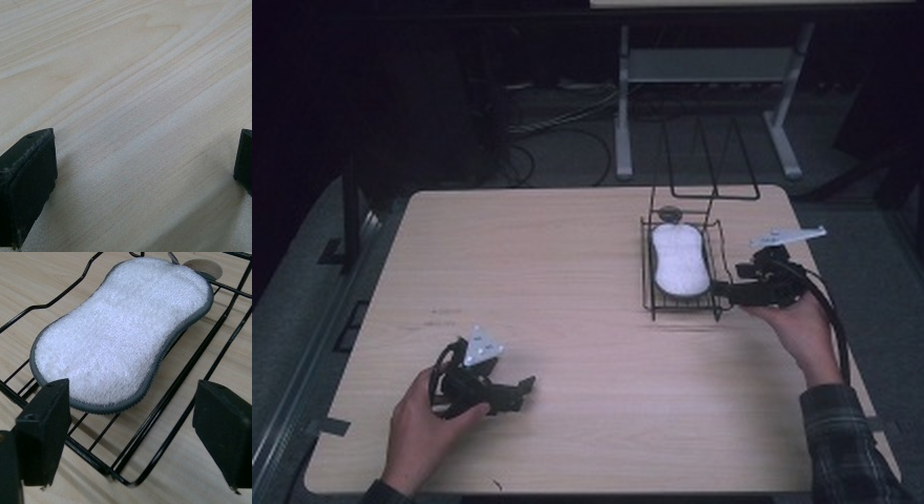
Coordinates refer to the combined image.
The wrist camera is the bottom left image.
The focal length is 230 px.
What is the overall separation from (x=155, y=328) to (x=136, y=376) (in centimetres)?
4.3

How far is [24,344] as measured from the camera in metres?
0.232

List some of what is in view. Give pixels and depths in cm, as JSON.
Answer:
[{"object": "rack", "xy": [5, 339], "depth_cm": 23.7}, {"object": "sponge", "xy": [124, 335], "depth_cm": 16.5}]

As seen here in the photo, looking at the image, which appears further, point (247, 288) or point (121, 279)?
point (247, 288)

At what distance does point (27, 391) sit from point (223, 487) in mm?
172

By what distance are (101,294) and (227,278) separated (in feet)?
0.547

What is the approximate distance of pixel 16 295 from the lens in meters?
0.274

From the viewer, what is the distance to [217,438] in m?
0.084

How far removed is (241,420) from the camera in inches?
2.82

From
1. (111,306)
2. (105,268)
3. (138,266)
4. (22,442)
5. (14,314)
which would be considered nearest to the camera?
(22,442)

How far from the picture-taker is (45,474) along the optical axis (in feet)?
0.228

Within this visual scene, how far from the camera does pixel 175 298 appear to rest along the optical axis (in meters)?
0.186

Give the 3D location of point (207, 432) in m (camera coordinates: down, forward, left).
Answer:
(0.021, 0.091, -0.032)

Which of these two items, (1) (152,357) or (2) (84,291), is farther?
(2) (84,291)

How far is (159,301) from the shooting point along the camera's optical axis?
0.604 feet

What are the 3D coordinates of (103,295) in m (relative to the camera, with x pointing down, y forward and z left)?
(-0.069, 0.190, 0.019)

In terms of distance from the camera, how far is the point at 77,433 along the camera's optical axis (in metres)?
0.181

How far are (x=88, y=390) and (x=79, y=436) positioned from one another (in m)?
0.053
